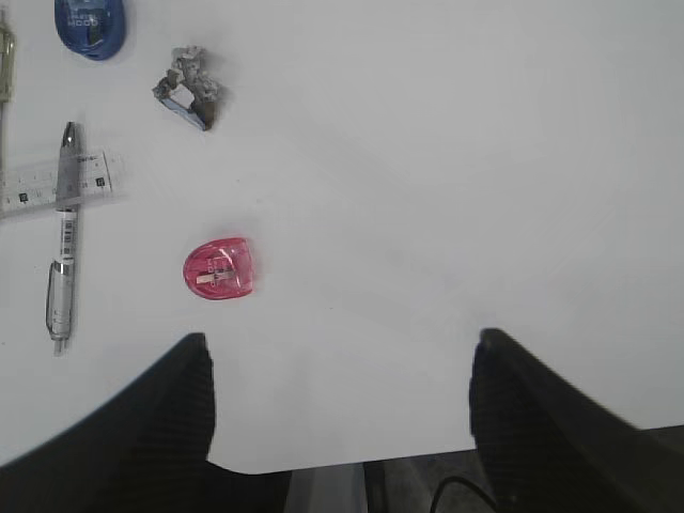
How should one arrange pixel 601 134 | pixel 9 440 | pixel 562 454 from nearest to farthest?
1. pixel 562 454
2. pixel 601 134
3. pixel 9 440

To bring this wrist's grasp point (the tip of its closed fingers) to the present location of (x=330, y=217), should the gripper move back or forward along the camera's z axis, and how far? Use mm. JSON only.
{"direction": "forward", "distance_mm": 212}

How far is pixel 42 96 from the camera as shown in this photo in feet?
1.10

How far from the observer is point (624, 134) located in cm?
32.0

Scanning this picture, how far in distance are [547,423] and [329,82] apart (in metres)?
0.28

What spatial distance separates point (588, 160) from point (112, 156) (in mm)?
297

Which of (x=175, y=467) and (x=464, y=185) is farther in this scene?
(x=464, y=185)

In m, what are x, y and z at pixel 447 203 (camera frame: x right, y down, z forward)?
(0.065, -0.021, 0.329)

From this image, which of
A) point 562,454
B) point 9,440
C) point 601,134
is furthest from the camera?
point 9,440

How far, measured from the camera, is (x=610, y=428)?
7.8 centimetres

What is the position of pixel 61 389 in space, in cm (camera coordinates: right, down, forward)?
(-18.8, 10.2, 35.2)

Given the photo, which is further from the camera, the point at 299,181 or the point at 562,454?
the point at 299,181

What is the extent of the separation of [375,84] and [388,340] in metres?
0.16

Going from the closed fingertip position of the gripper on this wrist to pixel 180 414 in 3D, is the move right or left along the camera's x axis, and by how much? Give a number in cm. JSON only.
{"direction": "left", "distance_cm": 2.9}

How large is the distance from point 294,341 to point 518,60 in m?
0.22

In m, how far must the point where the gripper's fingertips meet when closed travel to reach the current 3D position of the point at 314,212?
0.22

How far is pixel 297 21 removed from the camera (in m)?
0.32

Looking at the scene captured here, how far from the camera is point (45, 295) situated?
0.35 m

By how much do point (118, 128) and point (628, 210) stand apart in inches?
12.68

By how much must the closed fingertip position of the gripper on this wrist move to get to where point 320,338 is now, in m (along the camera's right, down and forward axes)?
(-0.014, 0.041, 0.220)

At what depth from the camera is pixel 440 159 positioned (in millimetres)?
327

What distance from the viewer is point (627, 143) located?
321 millimetres

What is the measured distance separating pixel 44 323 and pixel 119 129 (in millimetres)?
137

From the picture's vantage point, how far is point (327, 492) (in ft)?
2.60

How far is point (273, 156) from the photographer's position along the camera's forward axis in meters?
0.33

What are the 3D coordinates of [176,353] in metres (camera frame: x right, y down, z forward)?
(-0.033, 0.023, 0.104)

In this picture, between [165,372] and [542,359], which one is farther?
[542,359]
